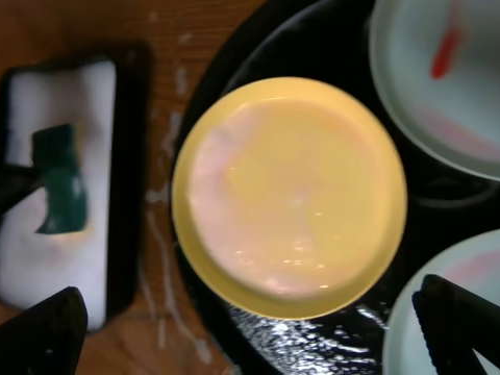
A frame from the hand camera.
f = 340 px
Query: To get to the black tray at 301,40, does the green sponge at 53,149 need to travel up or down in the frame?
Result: up
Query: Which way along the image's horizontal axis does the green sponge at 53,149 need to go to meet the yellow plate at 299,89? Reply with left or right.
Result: right
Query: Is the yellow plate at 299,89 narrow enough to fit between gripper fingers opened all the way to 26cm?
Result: yes
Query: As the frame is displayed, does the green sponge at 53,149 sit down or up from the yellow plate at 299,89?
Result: down
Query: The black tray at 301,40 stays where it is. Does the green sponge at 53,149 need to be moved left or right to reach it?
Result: right
